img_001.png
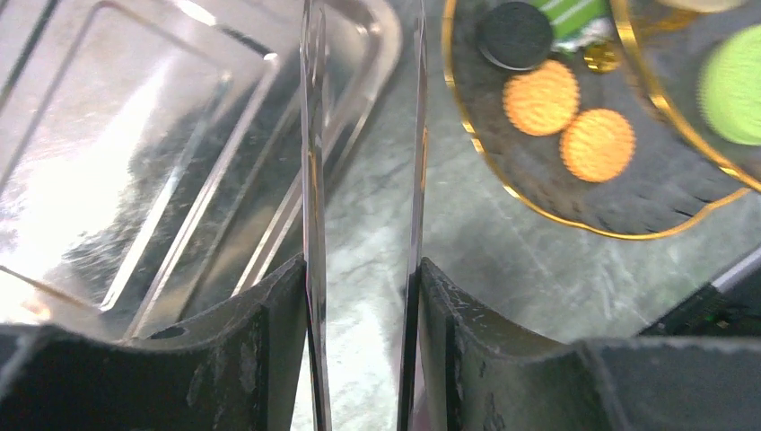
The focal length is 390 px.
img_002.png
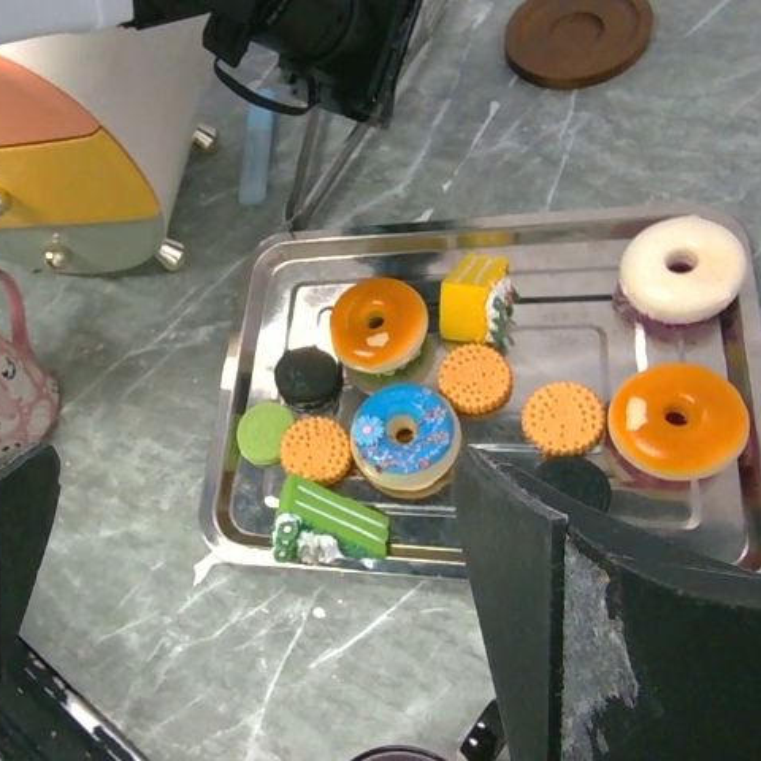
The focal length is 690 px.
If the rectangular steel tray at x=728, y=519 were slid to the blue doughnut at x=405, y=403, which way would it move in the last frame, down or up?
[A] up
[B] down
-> [A] up
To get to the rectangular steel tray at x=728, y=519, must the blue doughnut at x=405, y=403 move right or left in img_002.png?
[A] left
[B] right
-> [B] right
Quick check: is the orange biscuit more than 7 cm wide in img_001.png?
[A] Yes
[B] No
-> [B] No
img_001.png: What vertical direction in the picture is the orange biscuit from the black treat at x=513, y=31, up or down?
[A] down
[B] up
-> [A] down
